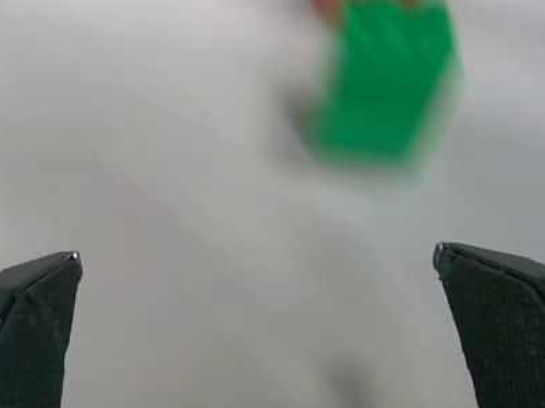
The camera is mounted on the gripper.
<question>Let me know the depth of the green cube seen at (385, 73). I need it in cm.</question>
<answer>15.7</answer>
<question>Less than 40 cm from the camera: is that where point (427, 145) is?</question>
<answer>yep</answer>
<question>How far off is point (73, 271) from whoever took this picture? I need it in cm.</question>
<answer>9.2</answer>
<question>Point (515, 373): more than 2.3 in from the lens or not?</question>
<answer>yep</answer>
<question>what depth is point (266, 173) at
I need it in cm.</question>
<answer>17.1</answer>
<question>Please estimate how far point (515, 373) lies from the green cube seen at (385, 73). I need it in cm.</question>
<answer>9.8</answer>
